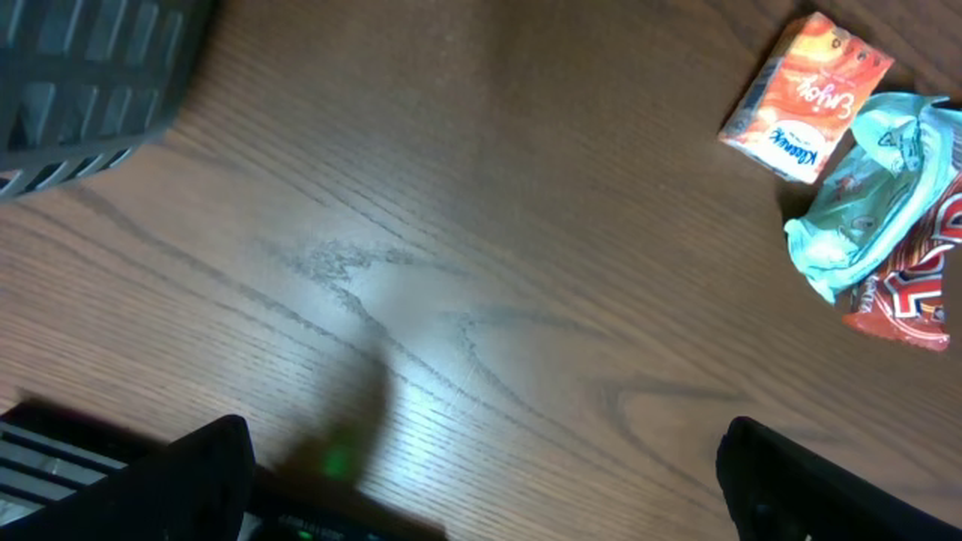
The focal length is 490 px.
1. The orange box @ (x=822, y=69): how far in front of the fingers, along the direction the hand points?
Approx. 20.2 cm.
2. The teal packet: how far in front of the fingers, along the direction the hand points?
Approx. 19.2 cm.
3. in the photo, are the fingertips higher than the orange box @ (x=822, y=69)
No.
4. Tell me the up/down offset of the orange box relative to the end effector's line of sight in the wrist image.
That's 5.5 cm up, gripper frame.
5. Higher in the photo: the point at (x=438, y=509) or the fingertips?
In the photo, the fingertips appear higher than the point at (x=438, y=509).
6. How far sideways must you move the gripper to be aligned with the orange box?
Close to 17.7 cm to the right.
